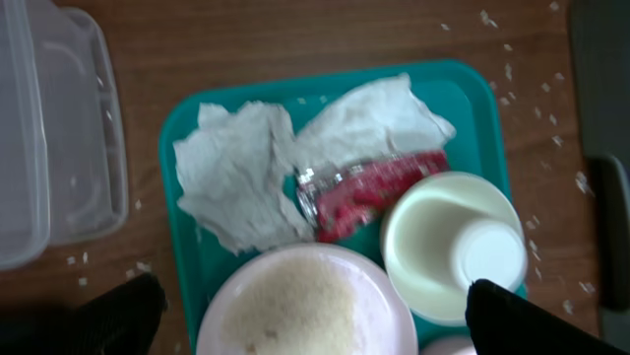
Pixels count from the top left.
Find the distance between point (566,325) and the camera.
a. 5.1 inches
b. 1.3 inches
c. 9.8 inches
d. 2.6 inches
d.
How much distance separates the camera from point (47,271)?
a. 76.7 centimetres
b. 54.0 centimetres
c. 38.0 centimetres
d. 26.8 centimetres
d.
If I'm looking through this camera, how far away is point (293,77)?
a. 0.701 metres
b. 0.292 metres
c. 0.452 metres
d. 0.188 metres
b.
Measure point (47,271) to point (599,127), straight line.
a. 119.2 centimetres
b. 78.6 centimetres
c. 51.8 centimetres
c.
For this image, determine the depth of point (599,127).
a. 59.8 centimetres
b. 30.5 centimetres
b.
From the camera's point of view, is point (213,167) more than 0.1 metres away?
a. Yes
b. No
a.
